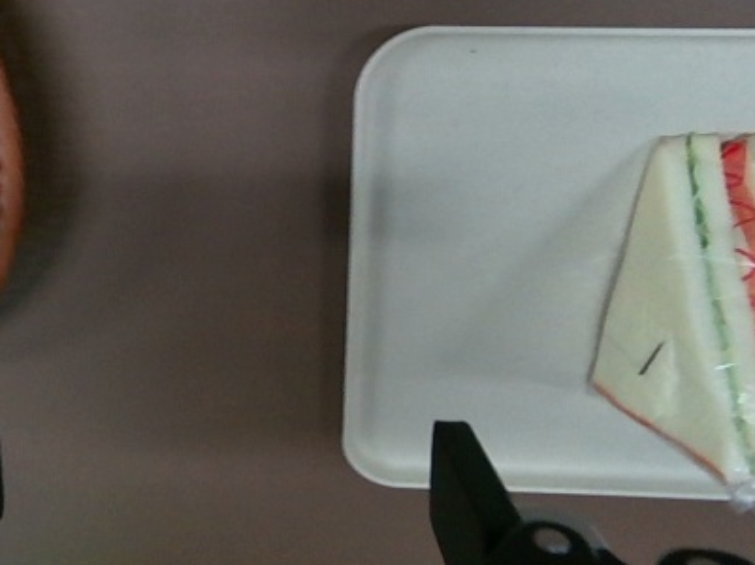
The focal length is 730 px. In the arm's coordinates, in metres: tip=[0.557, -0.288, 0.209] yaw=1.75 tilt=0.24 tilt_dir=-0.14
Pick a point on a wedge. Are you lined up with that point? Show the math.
Wedge: at (723, 307)
Spot straight below the gripper: (279, 139)
Offset right in the image ≈ 0.190 m
Offset up in the image ≈ -0.053 m
Image right, in the arm's axes = (cos(yaw), sin(yaw)) = (cos(1.75), sin(1.75)) = (-0.178, 0.984)
Image up, in the arm's axes = (-sin(yaw), cos(yaw)) = (-0.984, -0.178)
Move = offset right · image right + offset up · image up = 0.190 · (-0.178, 0.984) + (-0.053) · (-0.984, -0.178) = (0.018, 0.196) m
Target = tip + move = (0.557, -0.288) + (0.018, 0.196) = (0.575, -0.092) m
Distance to move = √(0.018² + 0.196²) = 0.197 m
Lined up (within 0.02 m)? 0.197 ≥ 0.02, so no
